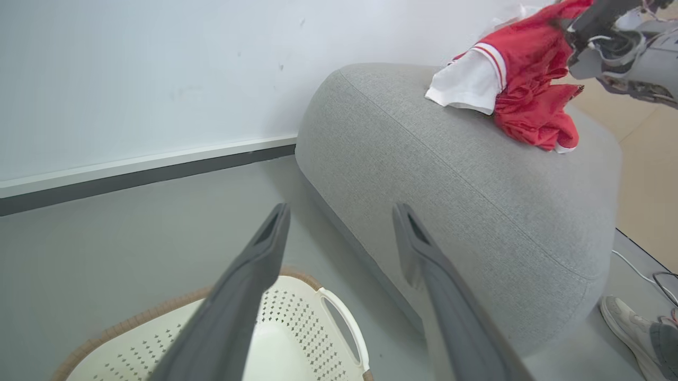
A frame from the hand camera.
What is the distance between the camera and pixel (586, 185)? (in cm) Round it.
Roughly 39 cm.

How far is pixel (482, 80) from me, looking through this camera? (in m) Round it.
Around 0.38 m.

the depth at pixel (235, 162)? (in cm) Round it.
63 cm from the camera.

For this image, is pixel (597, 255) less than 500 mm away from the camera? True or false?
true

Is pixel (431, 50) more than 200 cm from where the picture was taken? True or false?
false

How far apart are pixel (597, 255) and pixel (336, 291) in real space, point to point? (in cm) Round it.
Estimated: 41 cm.

